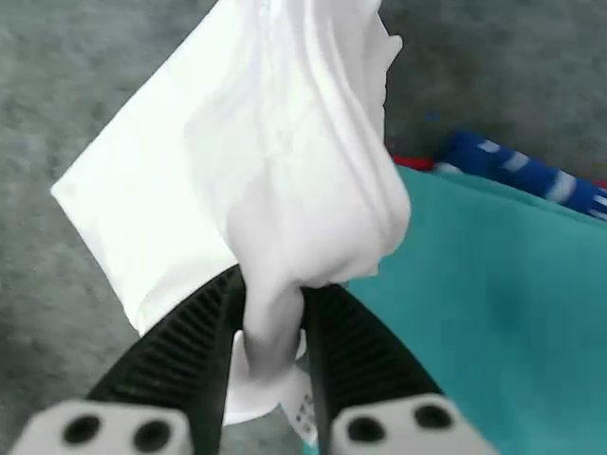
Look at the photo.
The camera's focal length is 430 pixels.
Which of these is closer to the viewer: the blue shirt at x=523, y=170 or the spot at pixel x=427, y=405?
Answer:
spot at pixel x=427, y=405
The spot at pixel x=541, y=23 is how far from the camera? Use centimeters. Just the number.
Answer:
19.7
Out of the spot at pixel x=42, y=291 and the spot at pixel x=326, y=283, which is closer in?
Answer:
spot at pixel x=326, y=283
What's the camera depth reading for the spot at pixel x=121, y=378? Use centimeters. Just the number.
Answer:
8.5
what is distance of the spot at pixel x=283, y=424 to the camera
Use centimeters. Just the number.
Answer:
24.2
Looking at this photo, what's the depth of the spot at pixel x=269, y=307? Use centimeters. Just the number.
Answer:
12.0
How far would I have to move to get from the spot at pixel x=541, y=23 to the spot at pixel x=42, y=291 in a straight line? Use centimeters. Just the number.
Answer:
29.1
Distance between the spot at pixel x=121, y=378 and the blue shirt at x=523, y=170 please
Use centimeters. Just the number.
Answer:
18.2
